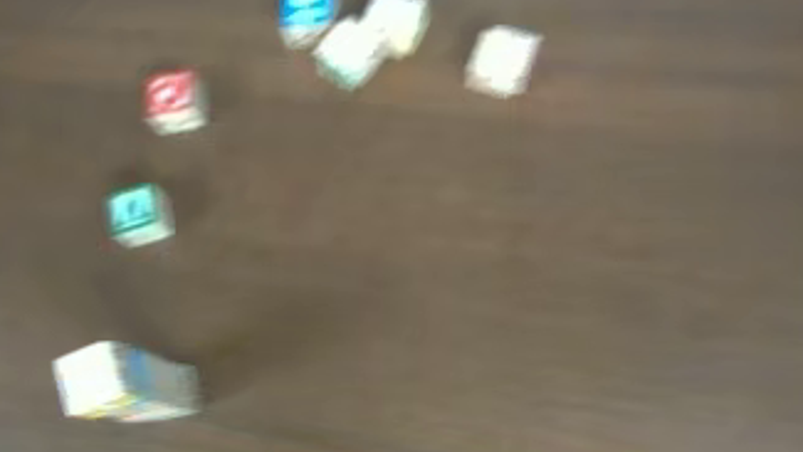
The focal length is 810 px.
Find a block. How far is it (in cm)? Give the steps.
Position in the image: (139, 206)
Edge pixels: (109, 223), (169, 208)
Size in the image = sqrt((169 - 109)^2 + (223 - 208)^2) = 62 px
Real size: about 4.1 cm
Distance = focal length * real size / size in the image = 810 * 4.1 / 62 = 53.6 cm
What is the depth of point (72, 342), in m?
0.543
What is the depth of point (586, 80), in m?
0.542
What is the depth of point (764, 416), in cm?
46.5
